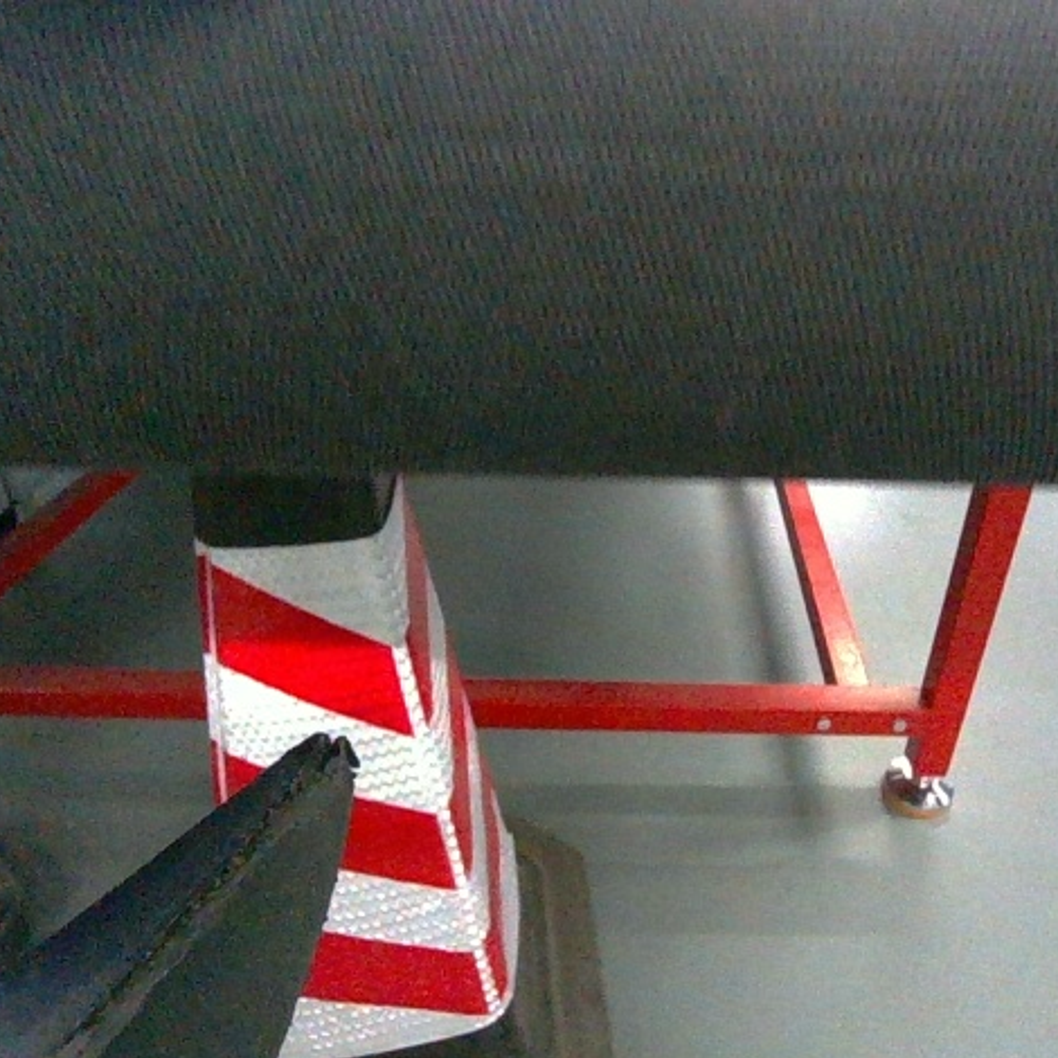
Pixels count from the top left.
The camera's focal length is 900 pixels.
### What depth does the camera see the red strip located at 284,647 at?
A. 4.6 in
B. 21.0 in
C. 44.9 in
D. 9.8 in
B. 21.0 in

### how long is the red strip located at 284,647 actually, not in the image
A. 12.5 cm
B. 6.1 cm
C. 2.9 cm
A. 12.5 cm

